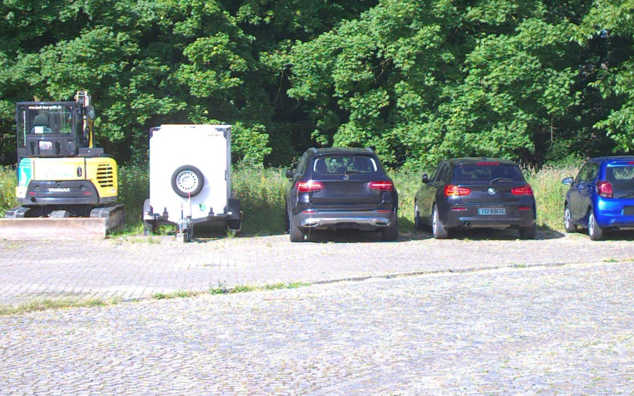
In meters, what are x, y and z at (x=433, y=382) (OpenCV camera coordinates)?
(0.79, 1.25, 10.30)

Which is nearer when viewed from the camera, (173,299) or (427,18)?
(173,299)

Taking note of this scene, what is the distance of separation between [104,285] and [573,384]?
10.1 meters

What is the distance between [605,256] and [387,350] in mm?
11847

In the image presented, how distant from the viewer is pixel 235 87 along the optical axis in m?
38.5

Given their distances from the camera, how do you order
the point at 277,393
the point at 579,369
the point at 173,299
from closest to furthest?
the point at 277,393
the point at 579,369
the point at 173,299

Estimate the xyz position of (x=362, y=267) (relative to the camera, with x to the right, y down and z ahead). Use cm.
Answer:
(63, 97, 2118)

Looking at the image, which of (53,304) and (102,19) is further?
(102,19)

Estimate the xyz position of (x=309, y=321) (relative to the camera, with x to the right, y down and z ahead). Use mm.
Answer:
(-67, 1132, 13867)

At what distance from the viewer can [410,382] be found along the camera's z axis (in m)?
10.5

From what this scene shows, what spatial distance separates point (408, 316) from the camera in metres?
14.3

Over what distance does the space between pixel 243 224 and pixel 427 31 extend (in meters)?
12.1

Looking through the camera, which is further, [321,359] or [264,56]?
[264,56]

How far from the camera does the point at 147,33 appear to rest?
37.5 m

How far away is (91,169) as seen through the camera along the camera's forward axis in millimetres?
28168

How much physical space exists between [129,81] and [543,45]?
10.5 meters

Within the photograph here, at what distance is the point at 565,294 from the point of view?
54.6ft

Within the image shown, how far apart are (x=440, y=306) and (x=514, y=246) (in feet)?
32.7

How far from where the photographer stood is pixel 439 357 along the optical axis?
11.6m

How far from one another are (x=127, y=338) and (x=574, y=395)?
4564 mm

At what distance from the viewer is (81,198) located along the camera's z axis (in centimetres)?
2816

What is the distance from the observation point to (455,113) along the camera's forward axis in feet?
129

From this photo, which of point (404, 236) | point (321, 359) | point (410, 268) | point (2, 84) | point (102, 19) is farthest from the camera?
point (102, 19)
